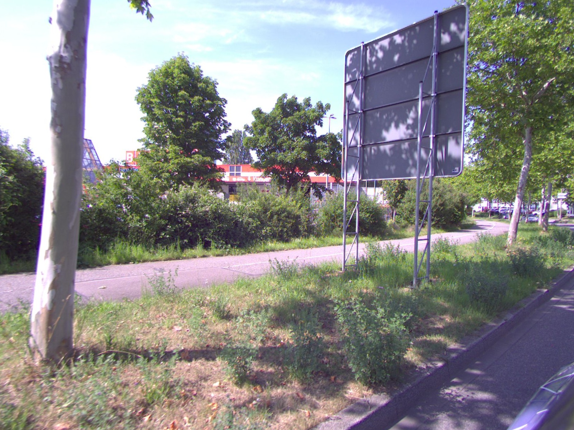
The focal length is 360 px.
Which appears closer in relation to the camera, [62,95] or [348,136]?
[62,95]

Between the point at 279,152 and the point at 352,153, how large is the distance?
13546 millimetres

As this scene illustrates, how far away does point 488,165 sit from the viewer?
25267mm

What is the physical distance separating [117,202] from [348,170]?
284 inches

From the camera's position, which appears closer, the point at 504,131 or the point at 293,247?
the point at 293,247

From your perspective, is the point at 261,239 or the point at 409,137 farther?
the point at 261,239

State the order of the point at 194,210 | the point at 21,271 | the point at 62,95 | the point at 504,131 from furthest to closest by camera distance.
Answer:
the point at 504,131, the point at 194,210, the point at 21,271, the point at 62,95

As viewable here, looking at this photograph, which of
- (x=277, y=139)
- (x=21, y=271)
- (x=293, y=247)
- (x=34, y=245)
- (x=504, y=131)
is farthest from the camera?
(x=277, y=139)

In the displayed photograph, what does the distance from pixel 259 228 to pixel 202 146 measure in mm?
8716

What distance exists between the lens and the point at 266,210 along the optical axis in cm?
1495

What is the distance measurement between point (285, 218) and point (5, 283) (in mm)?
10160

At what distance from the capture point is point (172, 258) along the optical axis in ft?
32.7

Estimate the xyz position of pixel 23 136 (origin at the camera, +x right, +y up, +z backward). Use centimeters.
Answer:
(-673, 193, -872)

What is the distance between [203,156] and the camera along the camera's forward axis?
64.4ft

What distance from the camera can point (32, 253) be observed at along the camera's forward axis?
8.13 meters

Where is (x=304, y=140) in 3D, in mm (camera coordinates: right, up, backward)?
(966, 4112, -20628)

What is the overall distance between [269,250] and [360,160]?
17.4 ft

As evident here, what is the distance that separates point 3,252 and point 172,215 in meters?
4.54

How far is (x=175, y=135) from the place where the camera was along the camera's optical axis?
18.0 meters

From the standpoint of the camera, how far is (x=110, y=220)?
10.5m

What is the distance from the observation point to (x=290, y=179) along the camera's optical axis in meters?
24.1

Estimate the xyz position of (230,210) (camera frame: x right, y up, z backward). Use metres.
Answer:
(-2.09, 0.17, -13.17)

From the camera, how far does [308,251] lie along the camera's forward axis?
12.5 m
